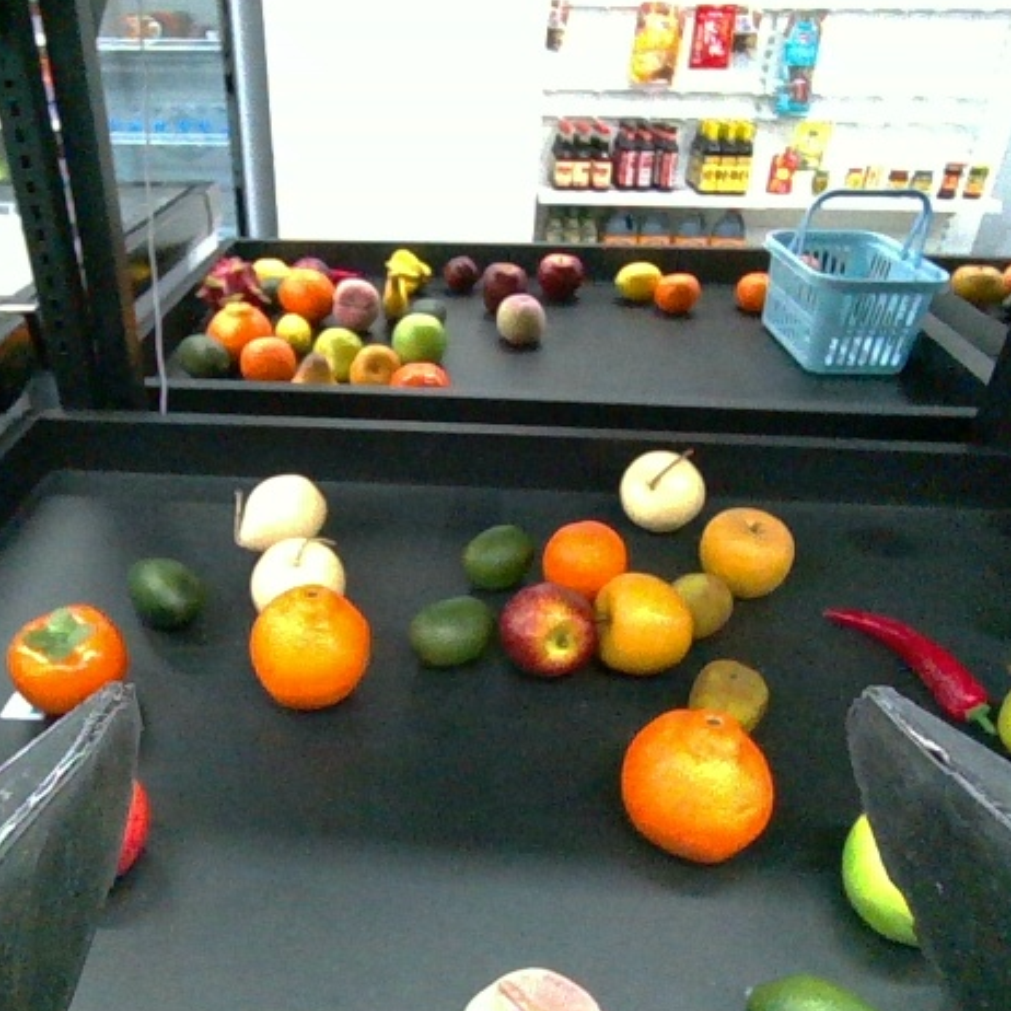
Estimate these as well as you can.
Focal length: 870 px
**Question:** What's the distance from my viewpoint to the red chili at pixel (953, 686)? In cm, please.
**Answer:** Depth: 71.8 centimetres.

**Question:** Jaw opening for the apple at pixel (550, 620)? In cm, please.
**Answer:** roughly 8.2 centimetres

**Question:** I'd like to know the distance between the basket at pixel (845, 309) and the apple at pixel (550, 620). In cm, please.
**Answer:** About 105.5 centimetres, straight-line.

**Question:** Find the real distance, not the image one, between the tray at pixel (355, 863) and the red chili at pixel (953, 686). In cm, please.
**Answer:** They're about 51.2 centimetres apart.

